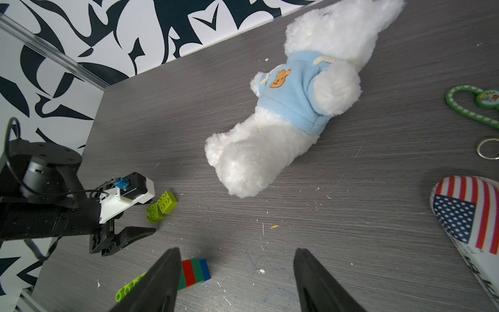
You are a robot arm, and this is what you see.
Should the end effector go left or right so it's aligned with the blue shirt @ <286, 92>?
right
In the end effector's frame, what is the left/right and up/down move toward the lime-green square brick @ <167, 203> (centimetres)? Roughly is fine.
16 left, then 17 down
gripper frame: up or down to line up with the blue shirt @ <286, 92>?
up
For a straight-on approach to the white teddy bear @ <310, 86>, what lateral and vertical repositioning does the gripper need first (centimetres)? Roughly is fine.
8 right, then 7 up
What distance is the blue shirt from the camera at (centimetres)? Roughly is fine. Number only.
23
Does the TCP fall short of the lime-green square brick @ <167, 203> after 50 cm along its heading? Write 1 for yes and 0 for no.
0
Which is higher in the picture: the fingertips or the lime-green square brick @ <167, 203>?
the lime-green square brick @ <167, 203>
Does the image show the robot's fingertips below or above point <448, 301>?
above
